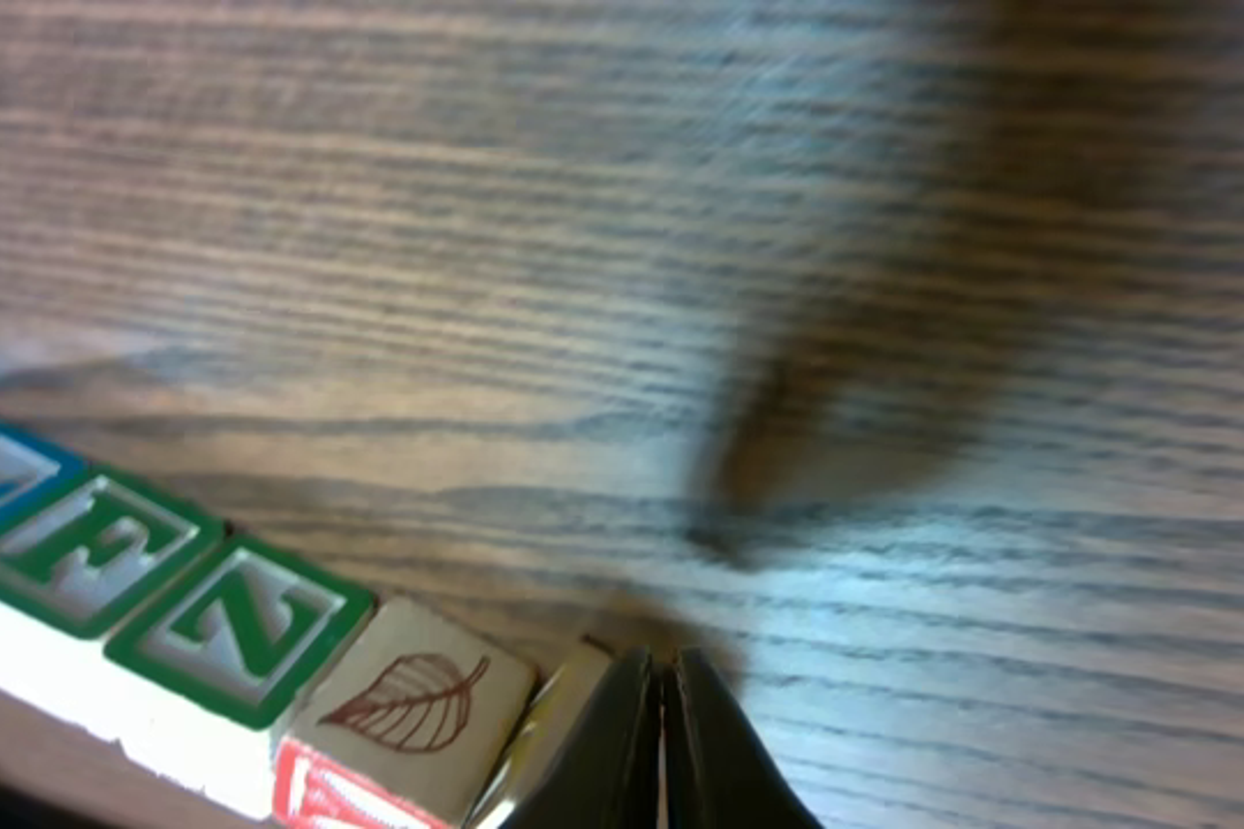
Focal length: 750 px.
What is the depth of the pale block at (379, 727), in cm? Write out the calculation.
Actual span ≈ 3.0 cm
Endpoints: (315, 695), (485, 782)
Apparent span = sqrt((485 - 315)^2 + (782 - 695)^2) = 191 px
Distance from the camera = focal length * actual span / apparent span = 750 * 3.0 / 191 = 11.8 cm
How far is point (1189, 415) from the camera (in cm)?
7.6
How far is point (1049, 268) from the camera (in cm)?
7.2
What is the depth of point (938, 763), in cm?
11.5
